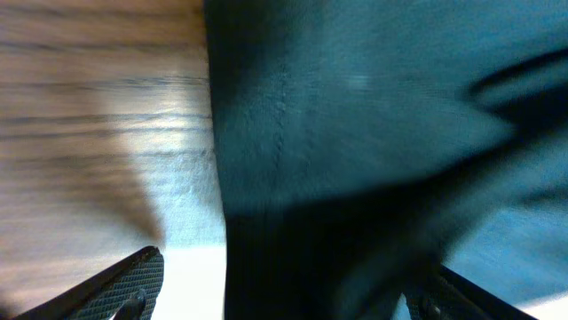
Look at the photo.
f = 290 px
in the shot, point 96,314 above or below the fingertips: below
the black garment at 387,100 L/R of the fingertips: right
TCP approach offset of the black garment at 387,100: 0.015 m
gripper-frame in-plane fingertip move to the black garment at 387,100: right by 0.031 m, then up by 0.050 m
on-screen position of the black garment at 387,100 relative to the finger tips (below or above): above
